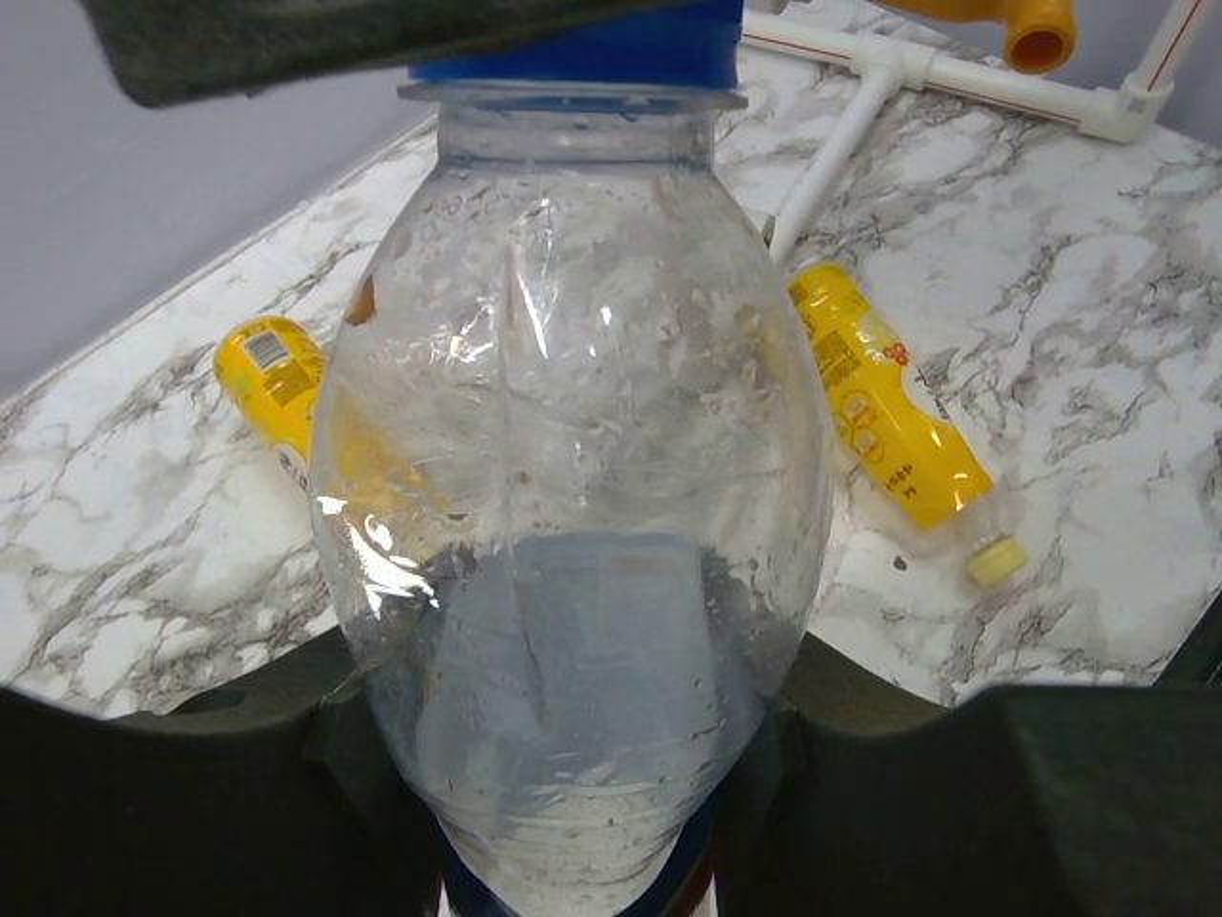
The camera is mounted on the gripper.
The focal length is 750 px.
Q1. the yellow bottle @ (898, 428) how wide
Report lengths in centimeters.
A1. Approximately 5.5 centimetres

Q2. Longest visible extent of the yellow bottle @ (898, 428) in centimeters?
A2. Approximately 21.4 centimetres

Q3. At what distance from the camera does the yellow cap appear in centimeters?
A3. Approximately 41.5 centimetres

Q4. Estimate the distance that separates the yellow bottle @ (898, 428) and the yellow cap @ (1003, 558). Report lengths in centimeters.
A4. Approximately 9.2 centimetres

